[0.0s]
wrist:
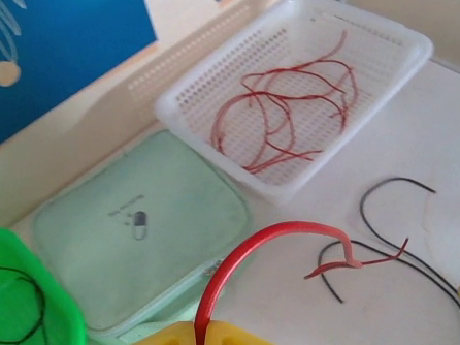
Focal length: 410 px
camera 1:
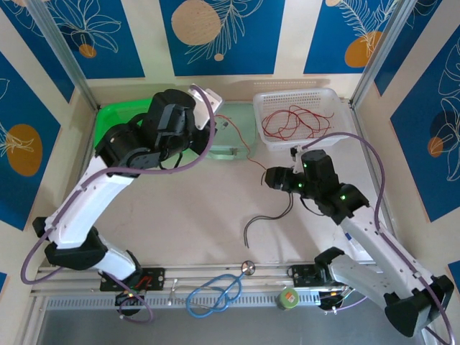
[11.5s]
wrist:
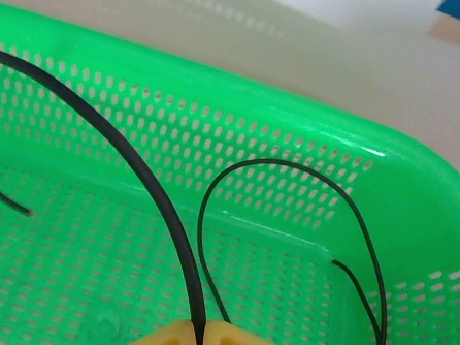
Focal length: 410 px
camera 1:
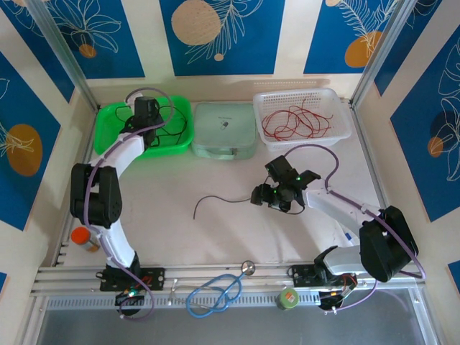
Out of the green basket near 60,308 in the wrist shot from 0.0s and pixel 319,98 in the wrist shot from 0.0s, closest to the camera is the green basket near 60,308 in the wrist shot from 0.0s.
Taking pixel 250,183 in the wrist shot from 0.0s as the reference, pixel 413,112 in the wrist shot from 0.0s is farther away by 16.3 cm.
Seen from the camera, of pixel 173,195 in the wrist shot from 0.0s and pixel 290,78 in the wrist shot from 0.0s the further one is pixel 290,78 in the wrist shot from 0.0s.
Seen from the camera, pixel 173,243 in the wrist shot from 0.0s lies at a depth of 49.1 cm.
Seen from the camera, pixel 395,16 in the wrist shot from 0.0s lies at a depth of 81.0 cm.
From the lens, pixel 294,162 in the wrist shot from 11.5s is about 25.5 cm away.
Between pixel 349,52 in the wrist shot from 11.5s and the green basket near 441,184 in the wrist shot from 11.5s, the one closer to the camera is the green basket near 441,184 in the wrist shot from 11.5s.
